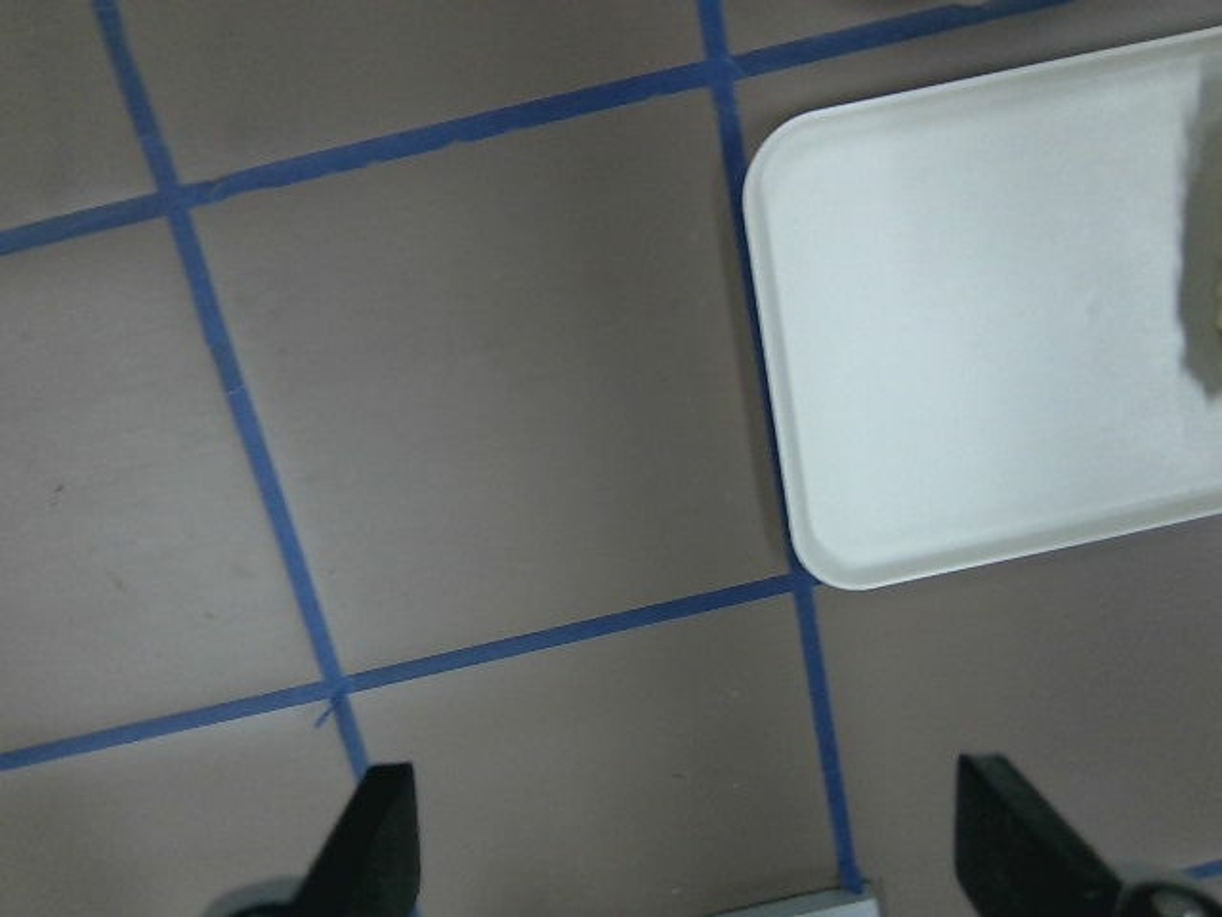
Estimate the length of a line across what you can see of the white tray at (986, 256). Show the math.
Physical size ~ 22.7 cm
Edges: (965, 80), (1060, 546)
Size in the image = sqrt((1060 - 965)**2 + (546 - 80)**2) = 476 px
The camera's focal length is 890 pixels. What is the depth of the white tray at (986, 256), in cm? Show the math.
Distance = focal length * physical size / size in the image = 890 * 22.7 / 476 = 42.4 cm
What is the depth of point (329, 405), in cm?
40.8
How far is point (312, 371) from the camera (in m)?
0.403
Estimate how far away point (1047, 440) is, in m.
0.430
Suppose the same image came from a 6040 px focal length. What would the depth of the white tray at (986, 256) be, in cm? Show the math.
Distance = focal length * physical size / size in the image = 6040 * 22.7 / 476 = 288.0 cm
